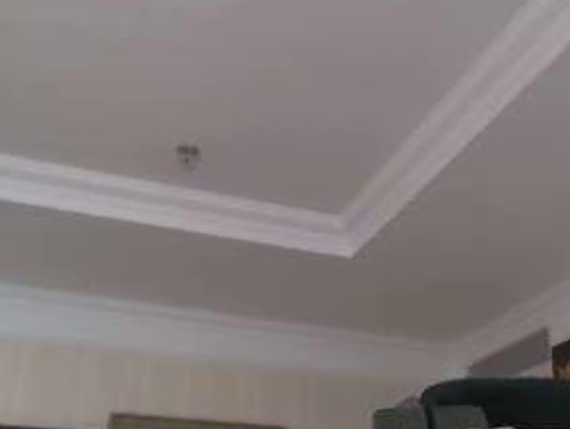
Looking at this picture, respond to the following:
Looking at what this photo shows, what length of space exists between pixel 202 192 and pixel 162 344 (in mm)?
1081

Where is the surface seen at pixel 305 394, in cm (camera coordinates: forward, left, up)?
(383.2, -10.5, -87.9)

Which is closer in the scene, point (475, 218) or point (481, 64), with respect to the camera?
point (481, 64)

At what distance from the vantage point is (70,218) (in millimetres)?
2901

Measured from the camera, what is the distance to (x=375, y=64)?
2173 mm

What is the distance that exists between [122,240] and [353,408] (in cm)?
151.9

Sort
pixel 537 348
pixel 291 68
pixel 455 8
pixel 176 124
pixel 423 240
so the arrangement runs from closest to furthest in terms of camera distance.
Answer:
pixel 455 8 < pixel 291 68 < pixel 176 124 < pixel 423 240 < pixel 537 348

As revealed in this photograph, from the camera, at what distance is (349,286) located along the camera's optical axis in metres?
3.382

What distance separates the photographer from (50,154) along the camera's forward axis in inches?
107.89

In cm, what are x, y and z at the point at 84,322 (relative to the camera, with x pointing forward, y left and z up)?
(367.1, 89.8, -49.1)

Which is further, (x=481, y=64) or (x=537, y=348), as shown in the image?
(x=537, y=348)

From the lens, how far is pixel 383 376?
3.988 m

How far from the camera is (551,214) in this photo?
8.720 ft

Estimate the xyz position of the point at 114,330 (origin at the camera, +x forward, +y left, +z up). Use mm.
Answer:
(3693, 771, -532)

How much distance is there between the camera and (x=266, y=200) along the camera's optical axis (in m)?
2.960

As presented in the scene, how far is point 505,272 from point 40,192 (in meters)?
1.800

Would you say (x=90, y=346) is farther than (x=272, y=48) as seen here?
Yes

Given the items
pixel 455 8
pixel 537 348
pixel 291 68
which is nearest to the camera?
pixel 455 8

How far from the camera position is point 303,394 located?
382.9 centimetres

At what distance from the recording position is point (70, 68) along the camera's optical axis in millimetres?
2289

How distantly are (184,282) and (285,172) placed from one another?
36.44 inches

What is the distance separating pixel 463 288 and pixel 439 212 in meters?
0.763

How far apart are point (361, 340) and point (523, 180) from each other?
70.04 inches
